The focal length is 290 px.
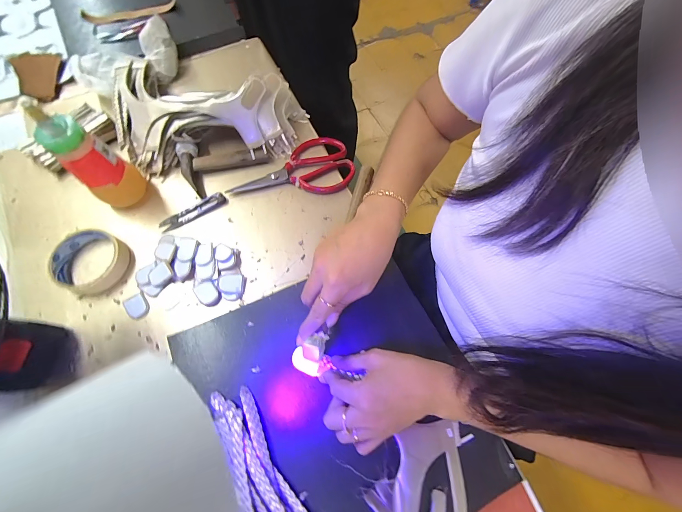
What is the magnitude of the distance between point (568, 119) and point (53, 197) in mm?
629

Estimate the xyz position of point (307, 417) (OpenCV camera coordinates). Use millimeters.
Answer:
(-38, 181, 329)

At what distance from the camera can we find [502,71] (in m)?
0.214

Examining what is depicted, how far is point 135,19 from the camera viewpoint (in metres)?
0.550

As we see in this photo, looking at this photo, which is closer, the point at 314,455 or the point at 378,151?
the point at 314,455

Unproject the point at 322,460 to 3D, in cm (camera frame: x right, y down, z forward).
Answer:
(-2.0, 21.8, 31.2)

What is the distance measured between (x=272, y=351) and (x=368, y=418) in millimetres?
139

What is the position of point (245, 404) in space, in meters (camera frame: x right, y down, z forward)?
(-0.105, 0.163, 0.320)

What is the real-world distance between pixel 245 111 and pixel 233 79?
0.594 feet

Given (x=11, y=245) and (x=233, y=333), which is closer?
(x=233, y=333)

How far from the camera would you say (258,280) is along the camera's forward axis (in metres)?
0.403

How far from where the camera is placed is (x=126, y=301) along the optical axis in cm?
38.6

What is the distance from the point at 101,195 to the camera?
1.341ft

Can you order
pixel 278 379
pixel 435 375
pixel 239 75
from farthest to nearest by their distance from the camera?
pixel 239 75 → pixel 278 379 → pixel 435 375

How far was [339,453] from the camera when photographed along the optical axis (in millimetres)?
315

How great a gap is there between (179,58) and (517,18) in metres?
0.582

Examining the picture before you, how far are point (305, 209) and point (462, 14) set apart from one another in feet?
6.353

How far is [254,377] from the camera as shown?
0.337 metres

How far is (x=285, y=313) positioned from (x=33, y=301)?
1.096 ft

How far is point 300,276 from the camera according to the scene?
16.07 inches

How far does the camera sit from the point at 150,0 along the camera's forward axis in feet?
1.894

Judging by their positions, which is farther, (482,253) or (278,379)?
(278,379)

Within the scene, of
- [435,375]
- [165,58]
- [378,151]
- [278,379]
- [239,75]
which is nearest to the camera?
[435,375]
